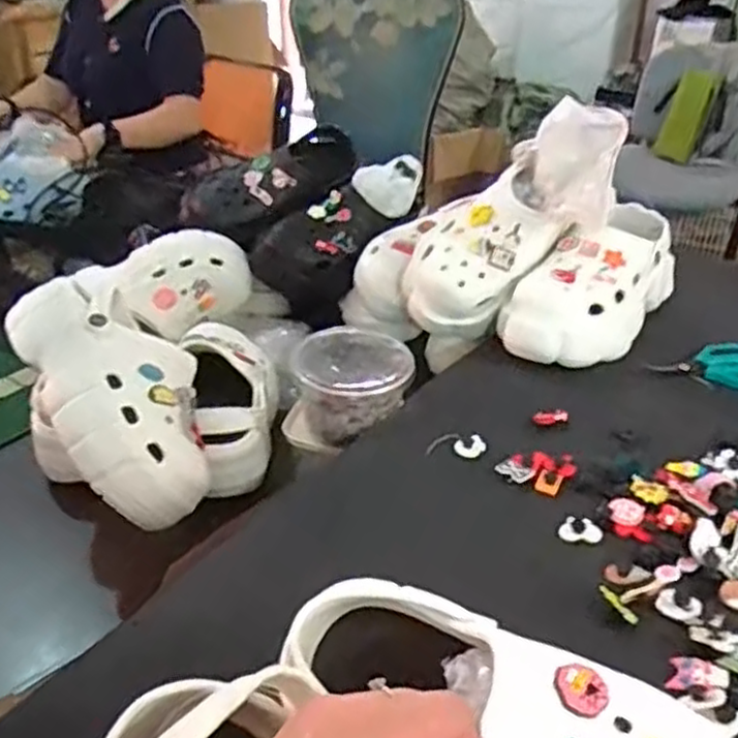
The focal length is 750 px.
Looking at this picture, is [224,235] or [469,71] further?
[469,71]

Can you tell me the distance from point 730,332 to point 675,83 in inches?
70.74

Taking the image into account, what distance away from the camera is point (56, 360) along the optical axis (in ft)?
2.14

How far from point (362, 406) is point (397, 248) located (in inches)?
12.63

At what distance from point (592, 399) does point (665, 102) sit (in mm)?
1951

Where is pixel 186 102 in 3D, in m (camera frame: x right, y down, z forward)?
(-0.426, -0.621, 1.758)

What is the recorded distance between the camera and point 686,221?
2.45m

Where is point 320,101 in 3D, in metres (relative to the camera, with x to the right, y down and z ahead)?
(-0.131, -0.729, 2.054)

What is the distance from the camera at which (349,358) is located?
731mm

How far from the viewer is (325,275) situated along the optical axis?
3.213 ft

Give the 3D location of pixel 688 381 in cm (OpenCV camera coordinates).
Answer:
(31.3, 1.3, 73.6)

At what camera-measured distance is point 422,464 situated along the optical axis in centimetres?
62.7

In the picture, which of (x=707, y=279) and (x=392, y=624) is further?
(x=707, y=279)

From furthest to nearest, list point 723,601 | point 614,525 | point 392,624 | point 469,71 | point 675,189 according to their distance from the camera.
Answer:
1. point 469,71
2. point 675,189
3. point 614,525
4. point 723,601
5. point 392,624

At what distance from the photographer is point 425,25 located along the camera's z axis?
1909 mm

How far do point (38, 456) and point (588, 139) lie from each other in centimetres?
62.8

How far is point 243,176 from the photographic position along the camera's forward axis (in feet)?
3.35

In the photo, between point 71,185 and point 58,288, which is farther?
point 71,185

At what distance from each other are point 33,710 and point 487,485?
1.155ft

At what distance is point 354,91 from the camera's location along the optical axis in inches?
79.49

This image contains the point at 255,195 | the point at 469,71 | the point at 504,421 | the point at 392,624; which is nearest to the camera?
the point at 392,624

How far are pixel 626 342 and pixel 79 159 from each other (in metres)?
1.06

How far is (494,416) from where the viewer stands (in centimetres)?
67.6
